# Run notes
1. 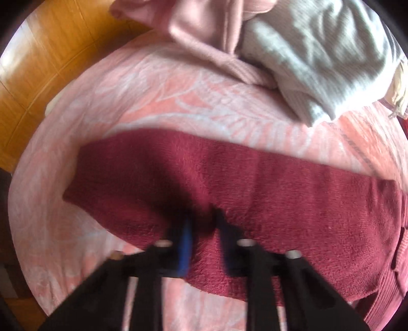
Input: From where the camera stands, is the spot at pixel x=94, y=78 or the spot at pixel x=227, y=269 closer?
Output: The spot at pixel x=227, y=269
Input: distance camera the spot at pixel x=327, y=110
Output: 4.9 in
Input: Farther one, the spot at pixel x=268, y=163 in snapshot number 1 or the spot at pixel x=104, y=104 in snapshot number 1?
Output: The spot at pixel x=104, y=104 in snapshot number 1
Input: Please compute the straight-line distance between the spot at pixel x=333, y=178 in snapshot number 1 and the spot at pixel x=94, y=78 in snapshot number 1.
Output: 16.4 in
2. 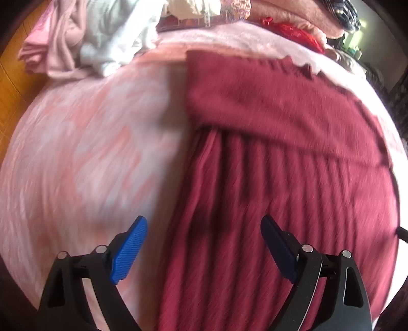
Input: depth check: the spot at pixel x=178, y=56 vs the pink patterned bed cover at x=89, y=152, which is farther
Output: The spot at pixel x=178, y=56
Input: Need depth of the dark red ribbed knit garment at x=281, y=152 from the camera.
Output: 5.8 in
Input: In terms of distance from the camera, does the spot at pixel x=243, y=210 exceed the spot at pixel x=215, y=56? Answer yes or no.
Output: No
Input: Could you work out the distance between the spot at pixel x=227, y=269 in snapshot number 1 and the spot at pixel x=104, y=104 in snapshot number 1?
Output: 9.4 in
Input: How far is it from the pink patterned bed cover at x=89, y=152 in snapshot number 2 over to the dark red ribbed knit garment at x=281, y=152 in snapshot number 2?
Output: 8.9 in
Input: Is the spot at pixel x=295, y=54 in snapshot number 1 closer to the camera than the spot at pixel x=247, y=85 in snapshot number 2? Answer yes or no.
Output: Yes
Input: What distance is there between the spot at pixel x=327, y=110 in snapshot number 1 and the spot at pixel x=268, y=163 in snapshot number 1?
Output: 4.0 in
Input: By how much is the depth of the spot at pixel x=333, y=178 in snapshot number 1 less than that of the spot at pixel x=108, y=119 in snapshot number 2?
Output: 2.3 in
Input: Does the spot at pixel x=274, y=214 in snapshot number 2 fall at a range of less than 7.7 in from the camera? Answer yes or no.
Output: Yes
